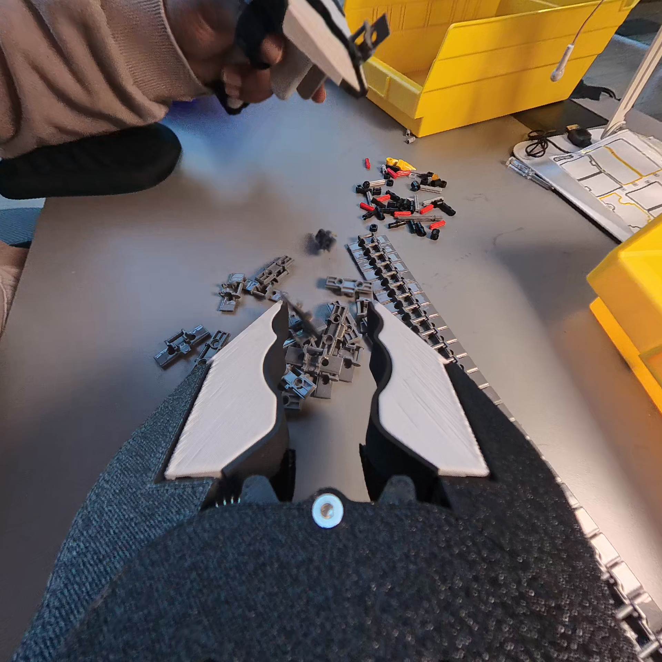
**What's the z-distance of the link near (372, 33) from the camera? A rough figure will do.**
186 millimetres

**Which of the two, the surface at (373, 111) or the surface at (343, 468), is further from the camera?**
the surface at (373, 111)

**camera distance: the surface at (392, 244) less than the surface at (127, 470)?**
nope

